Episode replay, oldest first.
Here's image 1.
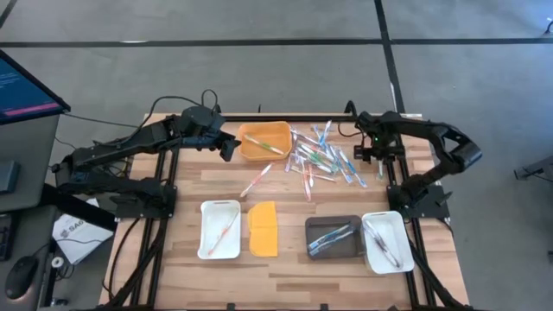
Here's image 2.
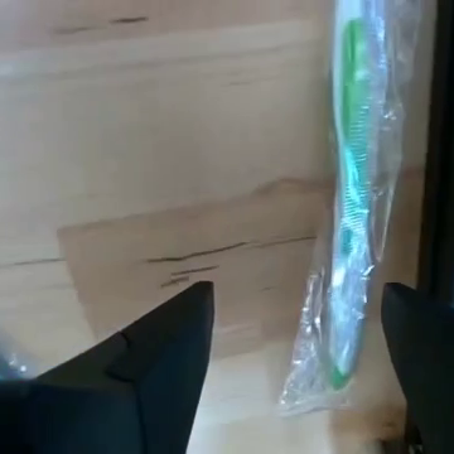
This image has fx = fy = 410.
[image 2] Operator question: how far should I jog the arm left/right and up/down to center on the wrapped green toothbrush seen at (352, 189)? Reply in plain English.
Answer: 0.016 meters to the right and 0.025 meters up in the gripper's own frame.
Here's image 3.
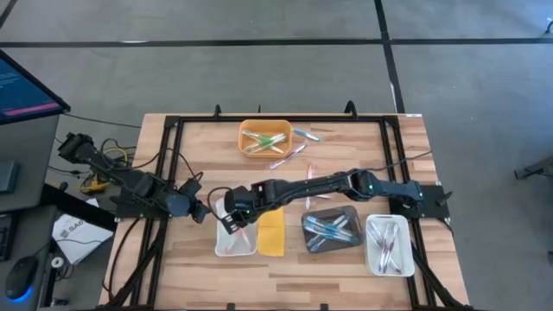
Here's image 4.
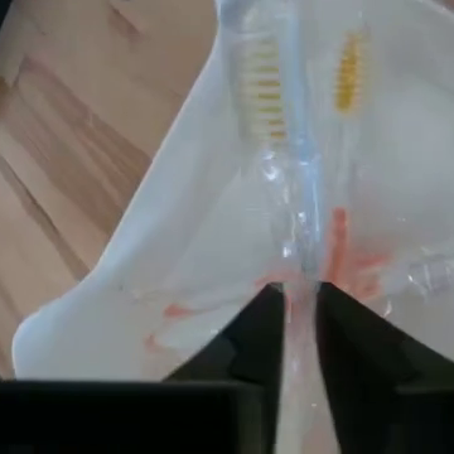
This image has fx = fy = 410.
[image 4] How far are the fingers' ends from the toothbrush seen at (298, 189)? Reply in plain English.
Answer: My estimate: 0.076 meters.
